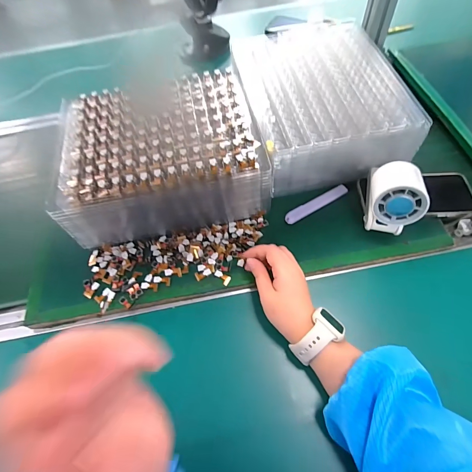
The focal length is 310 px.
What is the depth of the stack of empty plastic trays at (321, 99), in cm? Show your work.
Edge pixels: (271, 162), (430, 118)
Physical size ≈ 27.7 cm
Size in the image = √((430 − 271)² + (162 − 118)²) = 165 px
Depth = focal length × physical size ÷ size in the image = 310 × 27.7 ÷ 165 = 52.0 cm
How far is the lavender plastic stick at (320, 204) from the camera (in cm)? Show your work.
Edge pixels: (284, 221), (346, 187)
Physical size ≈ 10.6 cm
Size in the image = √((346 − 284)² + (221 − 187)²) = 71 px
Depth = focal length × physical size ÷ size in the image = 310 × 10.6 ÷ 71 = 46.3 cm
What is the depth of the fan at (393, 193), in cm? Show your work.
Edge pixels: (393, 161), (394, 235)
Physical size ≈ 9.7 cm
Size in the image = √((394 − 393)² + (235 − 161)²) = 74 px
Depth = focal length × physical size ÷ size in the image = 310 × 9.7 ÷ 74 = 40.6 cm
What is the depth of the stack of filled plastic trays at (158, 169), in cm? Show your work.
Edge pixels: (46, 211), (270, 167)
Physical size ≈ 34.7 cm
Size in the image = √((270 − 46)² + (211 − 167)²) = 228 px
Depth = focal length × physical size ÷ size in the image = 310 × 34.7 ÷ 228 = 47.2 cm
